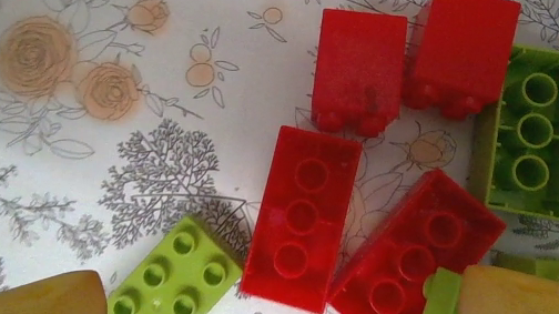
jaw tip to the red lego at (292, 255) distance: 6.8 centimetres
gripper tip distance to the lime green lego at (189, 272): 8.0 centimetres
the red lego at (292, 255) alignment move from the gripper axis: right 0.5 centimetres / down 4.0 centimetres
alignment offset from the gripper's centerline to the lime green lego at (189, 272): left 3.4 centimetres / down 4.8 centimetres
